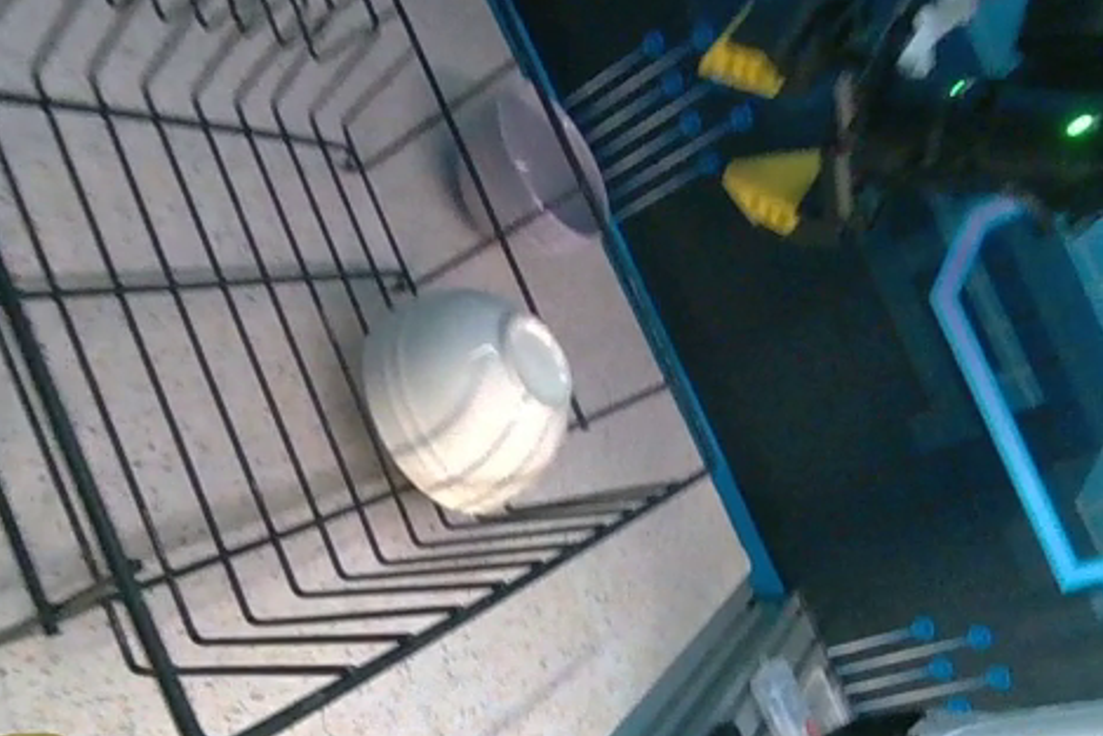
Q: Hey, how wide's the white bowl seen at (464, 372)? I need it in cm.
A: 10.6
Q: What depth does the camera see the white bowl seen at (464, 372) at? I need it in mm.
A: 423
